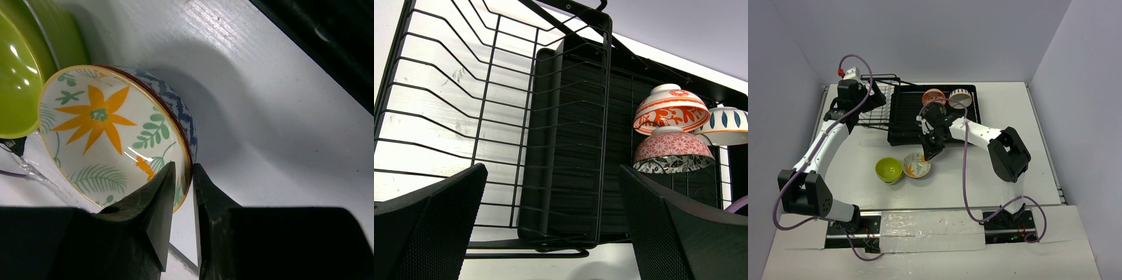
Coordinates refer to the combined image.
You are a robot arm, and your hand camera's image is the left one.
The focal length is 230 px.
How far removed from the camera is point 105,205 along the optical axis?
0.189 meters

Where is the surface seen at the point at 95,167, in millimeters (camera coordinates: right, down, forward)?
(-84, 25, 198)

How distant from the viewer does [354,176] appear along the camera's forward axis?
15.6 centimetres

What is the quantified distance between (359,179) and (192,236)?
0.196 m

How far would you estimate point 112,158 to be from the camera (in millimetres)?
207

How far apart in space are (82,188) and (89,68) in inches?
4.27

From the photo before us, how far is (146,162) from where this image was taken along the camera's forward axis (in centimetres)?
20.5

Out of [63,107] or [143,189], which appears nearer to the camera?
[143,189]

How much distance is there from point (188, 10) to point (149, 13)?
31mm

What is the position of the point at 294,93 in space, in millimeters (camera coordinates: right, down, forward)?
(66, -29, 147)

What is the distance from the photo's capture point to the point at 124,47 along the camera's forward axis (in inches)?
7.32

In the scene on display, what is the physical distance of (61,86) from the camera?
5.85 inches

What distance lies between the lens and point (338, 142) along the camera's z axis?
15.0cm

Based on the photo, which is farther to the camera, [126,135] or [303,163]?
[126,135]

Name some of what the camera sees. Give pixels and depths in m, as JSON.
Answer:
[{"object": "lime green bowl", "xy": [23, 76], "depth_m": 0.194}]

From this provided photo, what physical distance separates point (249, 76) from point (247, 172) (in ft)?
0.268

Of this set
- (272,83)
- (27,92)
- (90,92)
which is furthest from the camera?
(27,92)

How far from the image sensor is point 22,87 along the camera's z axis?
197mm
